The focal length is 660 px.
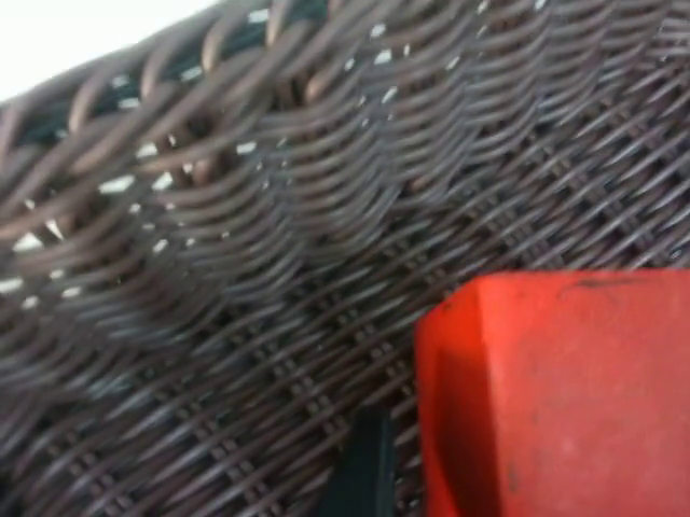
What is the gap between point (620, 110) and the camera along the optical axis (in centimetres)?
17.9

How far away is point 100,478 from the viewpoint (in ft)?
0.460

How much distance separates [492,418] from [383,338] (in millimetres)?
57

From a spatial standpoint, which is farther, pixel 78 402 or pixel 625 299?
pixel 78 402

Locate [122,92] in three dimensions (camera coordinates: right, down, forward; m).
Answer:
(-0.035, -0.028, 0.103)

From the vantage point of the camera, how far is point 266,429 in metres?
0.148

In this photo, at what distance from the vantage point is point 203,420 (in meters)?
0.146

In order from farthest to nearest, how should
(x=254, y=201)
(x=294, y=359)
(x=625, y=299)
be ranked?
(x=294, y=359), (x=254, y=201), (x=625, y=299)

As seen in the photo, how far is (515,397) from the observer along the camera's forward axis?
0.333 ft

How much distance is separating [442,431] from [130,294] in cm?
6.7

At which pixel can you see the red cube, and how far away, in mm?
(561, 400), 102 mm

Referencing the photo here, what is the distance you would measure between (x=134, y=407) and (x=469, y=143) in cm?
9.9

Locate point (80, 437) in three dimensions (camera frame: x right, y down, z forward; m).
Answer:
(-0.057, 0.036, 0.141)

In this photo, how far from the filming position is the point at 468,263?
0.540 feet

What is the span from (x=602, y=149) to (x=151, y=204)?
119 millimetres

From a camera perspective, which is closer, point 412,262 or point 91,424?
point 91,424

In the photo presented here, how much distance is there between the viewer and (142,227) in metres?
0.120

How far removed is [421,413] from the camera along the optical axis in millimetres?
143
